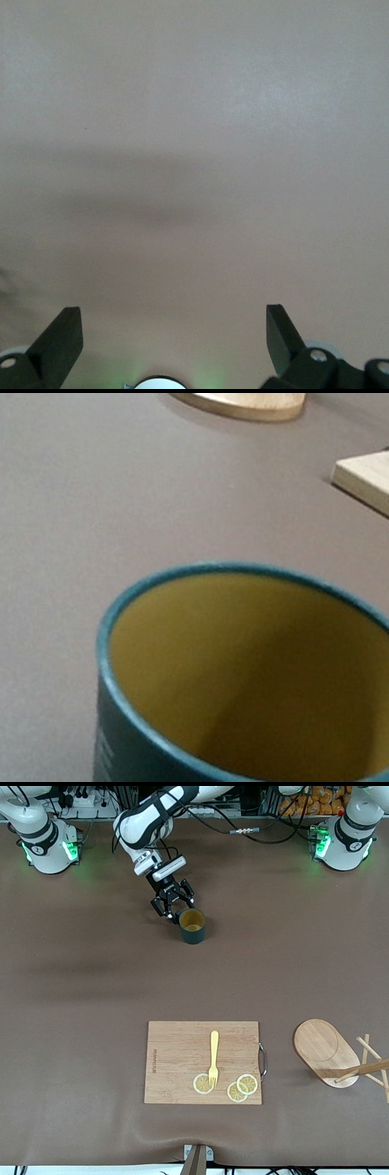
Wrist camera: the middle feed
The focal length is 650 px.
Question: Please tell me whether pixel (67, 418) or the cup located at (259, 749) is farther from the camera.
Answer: pixel (67, 418)

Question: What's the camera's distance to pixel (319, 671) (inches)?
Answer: about 7.5 in

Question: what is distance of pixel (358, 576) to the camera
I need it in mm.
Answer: about 388 mm

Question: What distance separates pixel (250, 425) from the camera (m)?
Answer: about 0.577 m

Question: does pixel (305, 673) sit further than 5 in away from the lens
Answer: yep

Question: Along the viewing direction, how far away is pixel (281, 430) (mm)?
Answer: about 580 mm

